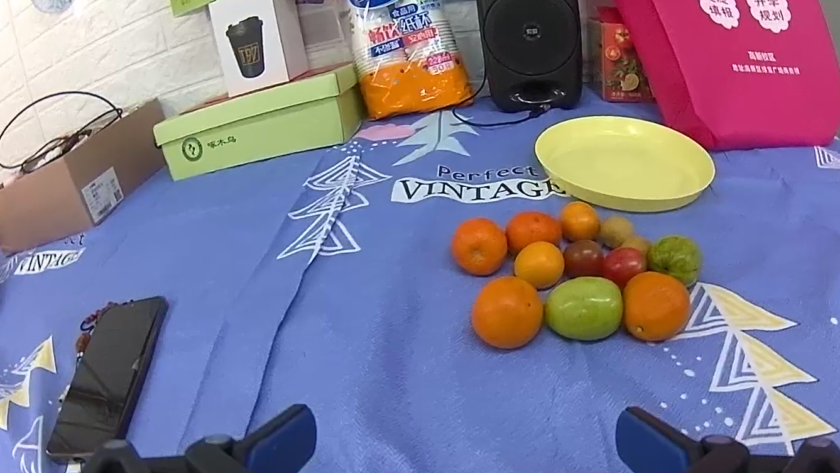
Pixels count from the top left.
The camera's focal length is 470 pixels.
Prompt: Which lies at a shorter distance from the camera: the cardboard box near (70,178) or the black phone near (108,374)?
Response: The black phone, I think.

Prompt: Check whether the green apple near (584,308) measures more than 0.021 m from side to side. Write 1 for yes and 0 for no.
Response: 1

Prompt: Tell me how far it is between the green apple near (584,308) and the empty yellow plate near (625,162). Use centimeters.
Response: Around 25.9 cm, point to point.

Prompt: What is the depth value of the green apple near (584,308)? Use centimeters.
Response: Approximately 26.5 cm.

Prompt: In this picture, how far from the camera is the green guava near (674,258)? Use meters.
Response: It's roughly 0.287 m from the lens.

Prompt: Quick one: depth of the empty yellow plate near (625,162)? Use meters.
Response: It's 0.454 m away.

